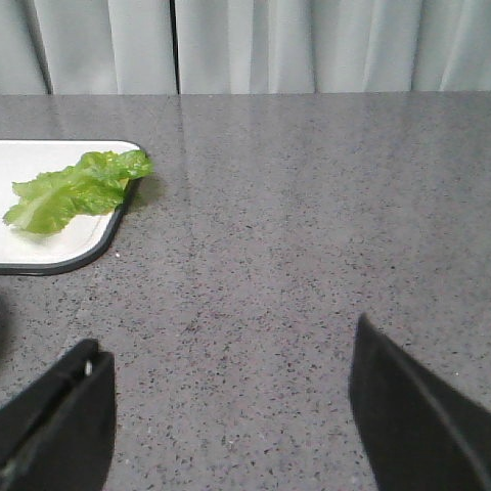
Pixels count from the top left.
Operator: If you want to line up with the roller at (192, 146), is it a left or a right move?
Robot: not visible
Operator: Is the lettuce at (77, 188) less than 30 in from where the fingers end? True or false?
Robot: true
